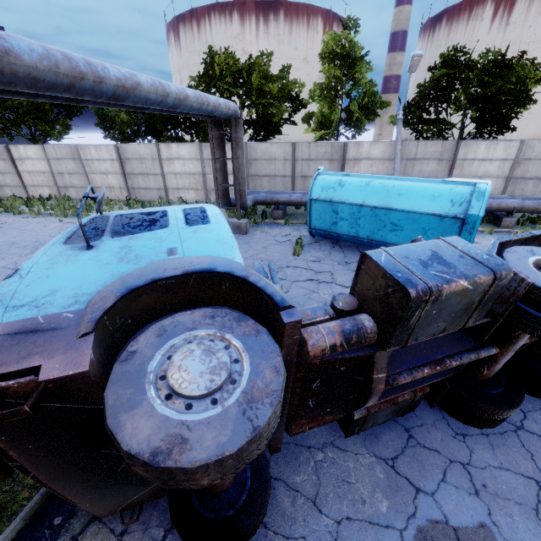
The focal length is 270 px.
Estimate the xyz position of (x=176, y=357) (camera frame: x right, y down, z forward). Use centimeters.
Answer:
(-70, 65, 202)

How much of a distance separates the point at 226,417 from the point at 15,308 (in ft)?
6.72

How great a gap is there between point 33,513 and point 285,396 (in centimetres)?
360

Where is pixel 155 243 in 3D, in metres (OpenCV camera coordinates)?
(-1.36, -0.31, 3.19)

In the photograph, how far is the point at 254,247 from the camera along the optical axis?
446 inches

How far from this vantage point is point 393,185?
364 inches

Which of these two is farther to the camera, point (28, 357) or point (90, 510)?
point (90, 510)

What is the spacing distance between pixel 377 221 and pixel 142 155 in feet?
51.6

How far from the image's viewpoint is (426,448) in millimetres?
4094

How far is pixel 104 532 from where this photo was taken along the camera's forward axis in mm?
3289

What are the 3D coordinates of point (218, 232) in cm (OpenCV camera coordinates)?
(-67, -50, 351)

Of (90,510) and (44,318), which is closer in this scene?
(44,318)

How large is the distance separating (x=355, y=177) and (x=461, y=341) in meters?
7.69

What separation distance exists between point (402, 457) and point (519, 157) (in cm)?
1726

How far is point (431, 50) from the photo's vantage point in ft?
239

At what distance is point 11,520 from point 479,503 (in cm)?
596

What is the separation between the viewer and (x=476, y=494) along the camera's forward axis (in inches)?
141

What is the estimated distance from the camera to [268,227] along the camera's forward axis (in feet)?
44.6

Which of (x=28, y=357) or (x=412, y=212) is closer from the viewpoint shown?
(x=28, y=357)

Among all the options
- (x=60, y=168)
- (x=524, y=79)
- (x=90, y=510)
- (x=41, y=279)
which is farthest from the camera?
(x=60, y=168)

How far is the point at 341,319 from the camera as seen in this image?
2.99 metres

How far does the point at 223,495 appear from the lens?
3.35 meters

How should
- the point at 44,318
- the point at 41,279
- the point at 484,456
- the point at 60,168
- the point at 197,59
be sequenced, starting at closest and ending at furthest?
the point at 44,318, the point at 41,279, the point at 484,456, the point at 60,168, the point at 197,59
